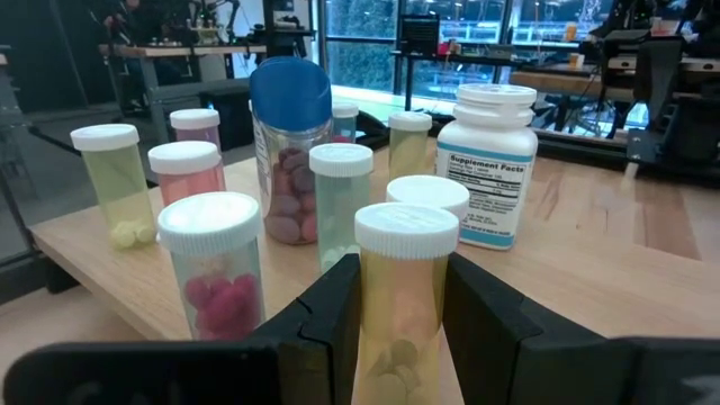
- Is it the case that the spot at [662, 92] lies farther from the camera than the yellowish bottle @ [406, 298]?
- Yes
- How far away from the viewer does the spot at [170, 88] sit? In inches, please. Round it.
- 108in
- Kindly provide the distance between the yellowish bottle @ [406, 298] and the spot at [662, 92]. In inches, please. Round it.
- 13in
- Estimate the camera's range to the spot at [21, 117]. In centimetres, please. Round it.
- 221cm
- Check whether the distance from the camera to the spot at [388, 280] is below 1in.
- No
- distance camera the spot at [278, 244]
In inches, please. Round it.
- 8in
